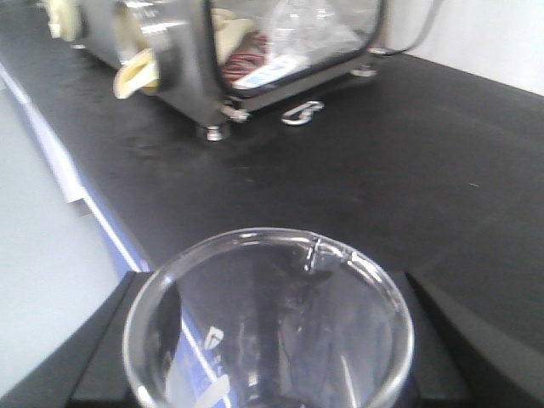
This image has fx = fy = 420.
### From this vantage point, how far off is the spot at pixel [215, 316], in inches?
4.9

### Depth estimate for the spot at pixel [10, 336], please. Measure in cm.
128.5

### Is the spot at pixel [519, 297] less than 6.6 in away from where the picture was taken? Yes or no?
No

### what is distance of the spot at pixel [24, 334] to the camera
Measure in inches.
50.7

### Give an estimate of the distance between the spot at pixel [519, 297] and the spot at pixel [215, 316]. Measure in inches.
15.3

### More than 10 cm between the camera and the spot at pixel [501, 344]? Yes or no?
No

